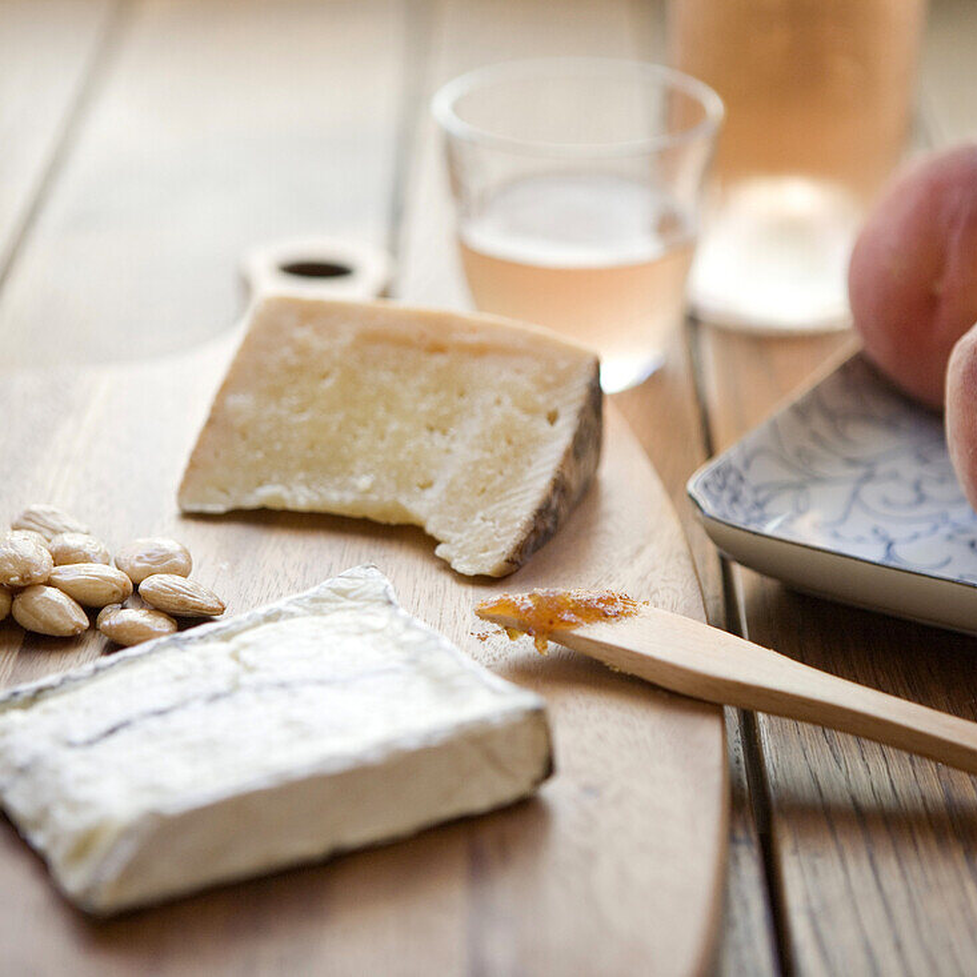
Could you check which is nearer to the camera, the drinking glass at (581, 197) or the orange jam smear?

The orange jam smear.

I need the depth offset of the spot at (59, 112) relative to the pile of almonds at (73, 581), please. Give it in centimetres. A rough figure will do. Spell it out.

Thirty-two centimetres.

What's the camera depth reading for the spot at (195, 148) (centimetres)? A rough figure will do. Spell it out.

Seventy-five centimetres.

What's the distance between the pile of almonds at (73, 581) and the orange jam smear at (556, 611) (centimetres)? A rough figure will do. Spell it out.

Eleven centimetres.

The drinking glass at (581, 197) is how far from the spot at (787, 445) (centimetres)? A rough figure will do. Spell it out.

Eleven centimetres.

